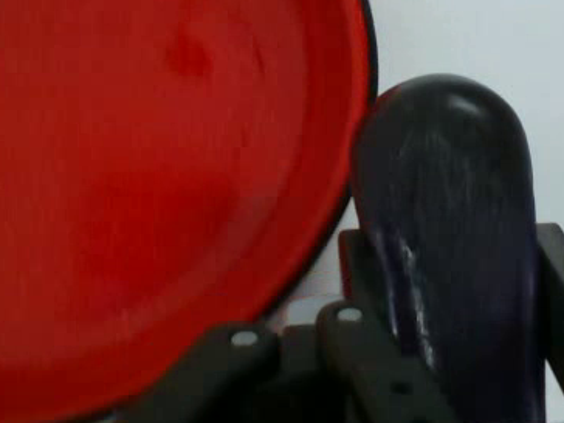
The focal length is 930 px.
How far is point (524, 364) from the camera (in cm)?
17.7
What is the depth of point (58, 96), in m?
0.33
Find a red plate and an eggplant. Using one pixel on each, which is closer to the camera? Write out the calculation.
Red plate: pixel (118, 110), depth ≈ 32.4 cm
Eggplant: pixel (450, 236), depth ≈ 18.2 cm
Depths: 18.2 < 32.4
Closer: eggplant
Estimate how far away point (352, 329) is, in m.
0.14
